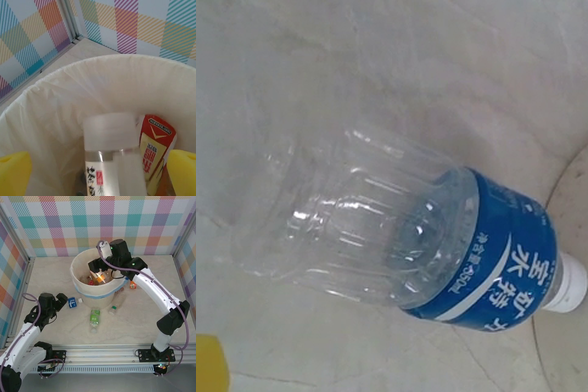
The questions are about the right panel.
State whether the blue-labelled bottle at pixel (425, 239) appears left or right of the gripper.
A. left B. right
A.
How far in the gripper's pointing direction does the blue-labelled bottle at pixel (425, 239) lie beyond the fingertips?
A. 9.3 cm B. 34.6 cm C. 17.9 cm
A.
